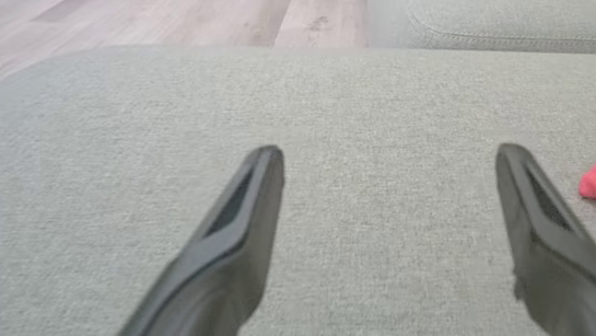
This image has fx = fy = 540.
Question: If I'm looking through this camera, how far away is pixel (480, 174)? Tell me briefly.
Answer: The depth at pixel (480, 174) is 278 millimeters.

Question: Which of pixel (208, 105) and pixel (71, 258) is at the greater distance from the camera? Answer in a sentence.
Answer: Of pixel (208, 105) and pixel (71, 258), the more remote from the camera is pixel (208, 105).

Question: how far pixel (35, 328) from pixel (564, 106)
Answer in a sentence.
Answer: In the real scene, pixel (35, 328) and pixel (564, 106) are separated by 316 millimeters, point to point.

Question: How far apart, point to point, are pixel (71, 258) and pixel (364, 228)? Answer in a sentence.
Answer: Measured point to point, pixel (71, 258) and pixel (364, 228) are 130 millimeters apart.

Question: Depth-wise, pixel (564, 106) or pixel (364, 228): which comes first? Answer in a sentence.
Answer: Of the two, pixel (564, 106) and pixel (364, 228), the one nearest the camera is pixel (364, 228).

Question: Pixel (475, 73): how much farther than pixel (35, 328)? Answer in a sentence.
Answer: Pixel (475, 73) is farther from the camera than pixel (35, 328) by 169 millimeters.

